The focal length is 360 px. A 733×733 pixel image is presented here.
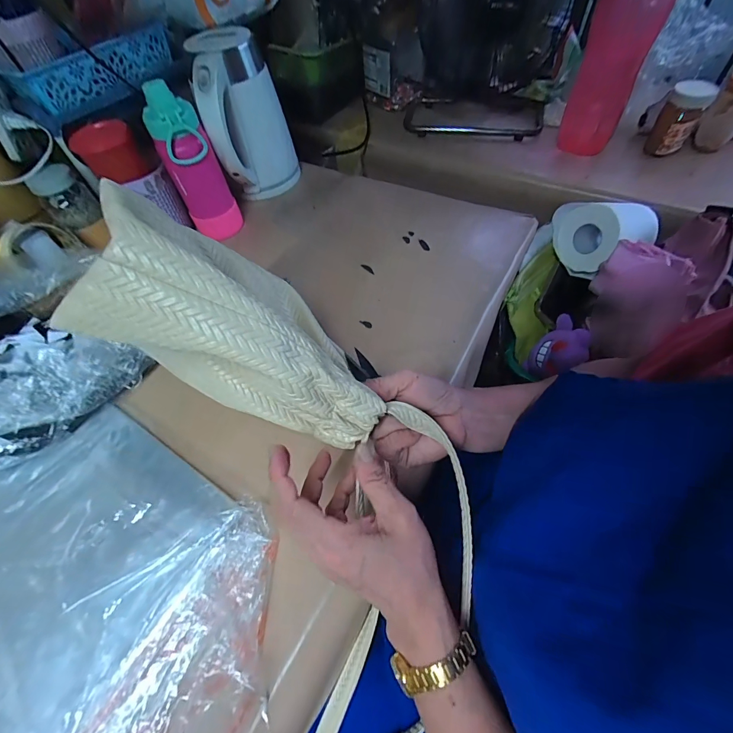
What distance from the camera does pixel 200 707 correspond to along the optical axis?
0.28m

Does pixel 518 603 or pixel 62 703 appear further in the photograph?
pixel 62 703

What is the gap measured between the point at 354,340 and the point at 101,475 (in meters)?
0.32

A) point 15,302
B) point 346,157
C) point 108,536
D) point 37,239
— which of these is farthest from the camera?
point 346,157

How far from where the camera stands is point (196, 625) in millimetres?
302

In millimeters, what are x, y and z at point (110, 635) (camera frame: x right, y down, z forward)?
(-218, 229, 309)

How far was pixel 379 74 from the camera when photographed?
2.685 feet

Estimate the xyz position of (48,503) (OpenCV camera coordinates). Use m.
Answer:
(-0.333, 0.144, 0.381)

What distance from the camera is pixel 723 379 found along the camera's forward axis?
0.672 ft

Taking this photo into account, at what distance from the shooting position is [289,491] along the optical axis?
24.2cm

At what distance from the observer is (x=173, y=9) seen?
0.59 m

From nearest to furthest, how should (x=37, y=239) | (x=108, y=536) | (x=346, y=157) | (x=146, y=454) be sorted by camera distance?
(x=108, y=536), (x=146, y=454), (x=37, y=239), (x=346, y=157)

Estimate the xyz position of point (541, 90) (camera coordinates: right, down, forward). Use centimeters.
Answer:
(39.7, -62.5, 82.3)

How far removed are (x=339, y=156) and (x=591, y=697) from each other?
2.956 ft

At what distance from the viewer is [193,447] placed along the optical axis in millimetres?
414

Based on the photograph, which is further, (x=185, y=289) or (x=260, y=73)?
(x=260, y=73)

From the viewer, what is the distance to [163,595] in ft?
1.04

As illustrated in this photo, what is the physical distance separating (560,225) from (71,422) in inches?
29.97

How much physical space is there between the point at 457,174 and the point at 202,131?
491 mm

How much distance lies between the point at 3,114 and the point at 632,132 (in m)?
1.09

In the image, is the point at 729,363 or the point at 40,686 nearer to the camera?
the point at 729,363

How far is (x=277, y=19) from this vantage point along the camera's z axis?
818 millimetres

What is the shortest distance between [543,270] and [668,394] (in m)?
0.45
